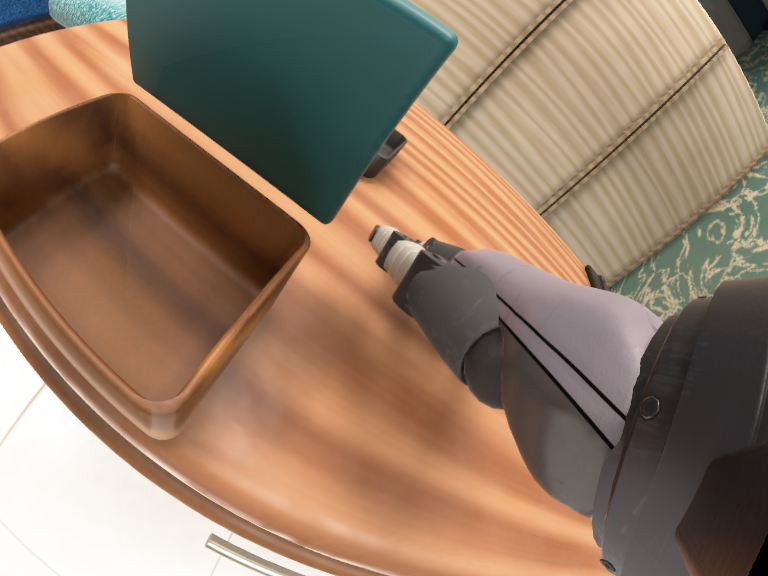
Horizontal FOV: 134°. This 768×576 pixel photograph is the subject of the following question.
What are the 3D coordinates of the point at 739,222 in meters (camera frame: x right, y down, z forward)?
(1.279, -0.236, 0.657)

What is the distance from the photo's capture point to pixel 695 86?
61.2 cm

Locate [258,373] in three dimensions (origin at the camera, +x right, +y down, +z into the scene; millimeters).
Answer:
(-54, 37, 132)

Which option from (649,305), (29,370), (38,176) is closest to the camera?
(38,176)

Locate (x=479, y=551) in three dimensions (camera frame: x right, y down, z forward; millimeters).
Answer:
(53, 146, 135)

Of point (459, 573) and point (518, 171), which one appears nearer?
point (459, 573)

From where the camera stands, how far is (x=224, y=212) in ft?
0.43

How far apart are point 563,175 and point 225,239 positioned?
1197 mm

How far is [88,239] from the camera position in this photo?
0.346 feet

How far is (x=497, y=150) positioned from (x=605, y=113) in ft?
1.40

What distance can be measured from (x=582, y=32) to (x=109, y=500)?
183.7cm

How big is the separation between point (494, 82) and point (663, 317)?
99.4cm

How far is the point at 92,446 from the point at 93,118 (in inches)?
32.05

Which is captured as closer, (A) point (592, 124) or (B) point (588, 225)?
(A) point (592, 124)

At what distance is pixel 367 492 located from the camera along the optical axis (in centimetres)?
12.7

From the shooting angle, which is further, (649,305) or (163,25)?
(649,305)

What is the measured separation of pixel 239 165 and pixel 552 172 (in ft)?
3.72

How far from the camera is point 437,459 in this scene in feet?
0.52

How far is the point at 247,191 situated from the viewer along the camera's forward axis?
0.12 meters

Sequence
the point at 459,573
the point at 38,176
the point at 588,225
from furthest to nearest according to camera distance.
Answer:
the point at 588,225, the point at 459,573, the point at 38,176

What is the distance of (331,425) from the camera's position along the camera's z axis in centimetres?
13.8

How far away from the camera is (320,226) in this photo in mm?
209

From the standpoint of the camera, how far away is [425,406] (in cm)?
17.6
